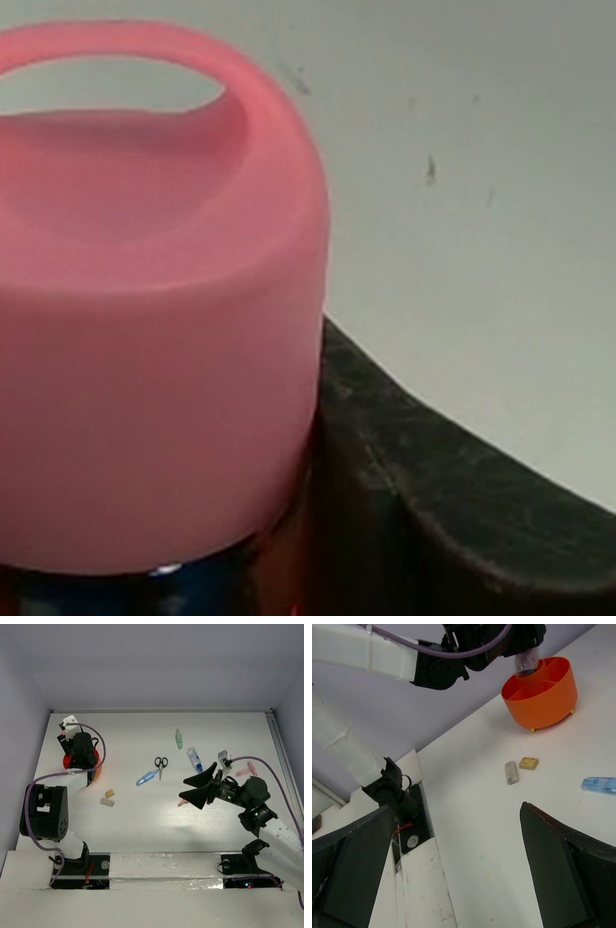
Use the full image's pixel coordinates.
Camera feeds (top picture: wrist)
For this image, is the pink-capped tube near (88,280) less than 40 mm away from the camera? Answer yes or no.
no

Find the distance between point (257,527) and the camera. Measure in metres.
about 0.107 m

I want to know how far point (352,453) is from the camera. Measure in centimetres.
about 9.6 cm

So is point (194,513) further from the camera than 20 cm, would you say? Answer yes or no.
no

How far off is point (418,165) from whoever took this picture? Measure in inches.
about 14.0 in

